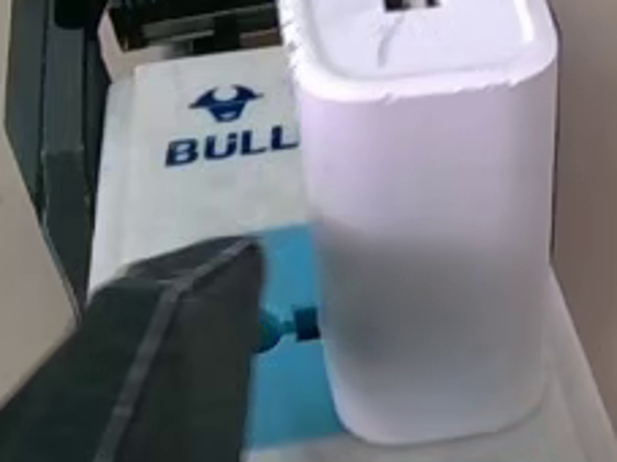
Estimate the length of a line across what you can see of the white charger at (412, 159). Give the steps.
Physical size ≈ 2.6 cm
Opposite edges: (306, 174), (553, 140)
Apparent size = sqrt((553 - 306)^2 + (174 - 140)^2) = 249 px
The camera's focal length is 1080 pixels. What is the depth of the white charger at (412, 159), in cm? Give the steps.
Distance = focal length * physical size / apparent size = 1080 * 2.6 / 249 = 11.3 cm
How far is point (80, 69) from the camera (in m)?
0.182
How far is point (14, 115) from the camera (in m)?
0.178
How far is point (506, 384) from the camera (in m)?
0.123
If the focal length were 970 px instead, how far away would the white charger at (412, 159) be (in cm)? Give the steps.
Distance = focal length * physical size / apparent size = 970 * 2.6 / 249 = 10.1 cm
